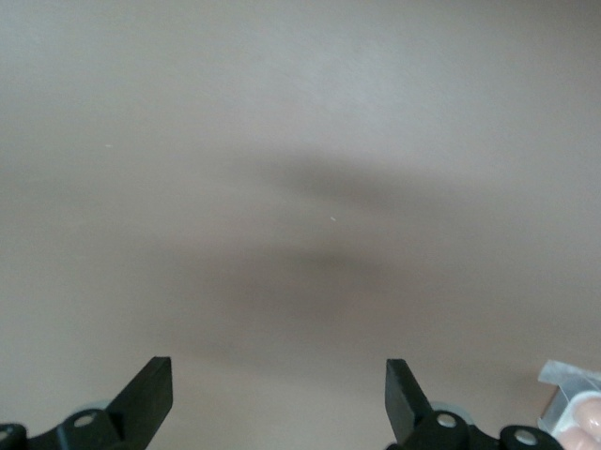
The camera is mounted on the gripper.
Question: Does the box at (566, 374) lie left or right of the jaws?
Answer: Looks like right.

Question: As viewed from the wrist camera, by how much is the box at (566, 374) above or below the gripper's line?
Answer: Around 13.6 cm down, I think.

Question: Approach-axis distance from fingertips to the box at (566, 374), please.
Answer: The box at (566, 374) is 25.9 cm ahead.

